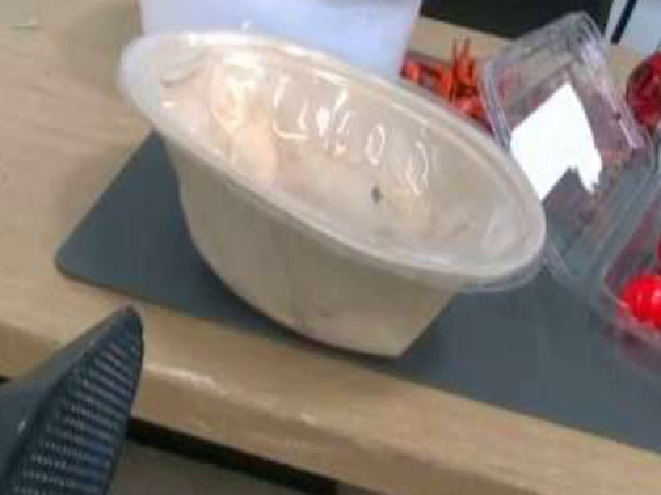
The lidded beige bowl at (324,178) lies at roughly 13.1 inches from the camera.
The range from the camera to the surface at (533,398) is 11.1 inches.
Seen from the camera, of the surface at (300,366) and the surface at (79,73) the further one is the surface at (79,73).
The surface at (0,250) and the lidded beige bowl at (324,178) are 6.1 inches apart.
